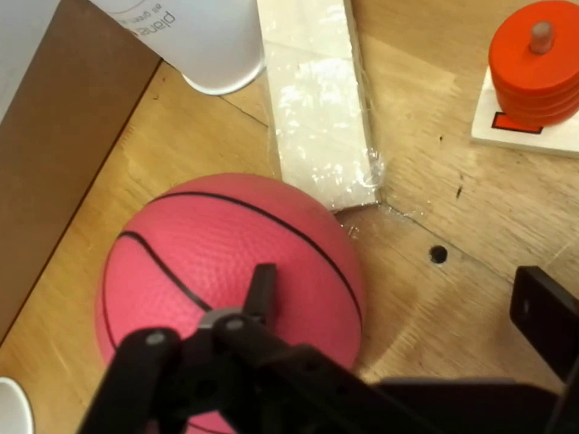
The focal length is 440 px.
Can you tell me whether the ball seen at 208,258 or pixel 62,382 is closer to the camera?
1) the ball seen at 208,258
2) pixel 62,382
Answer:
1) the ball seen at 208,258
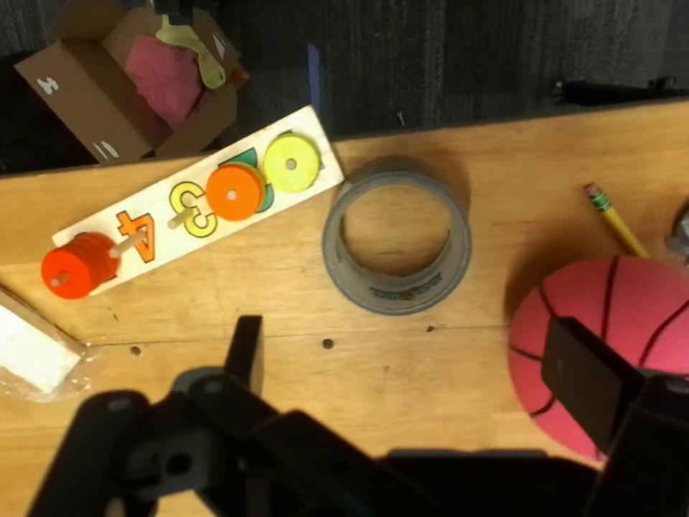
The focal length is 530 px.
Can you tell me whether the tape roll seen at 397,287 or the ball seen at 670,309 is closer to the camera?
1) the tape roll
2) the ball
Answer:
2) the ball
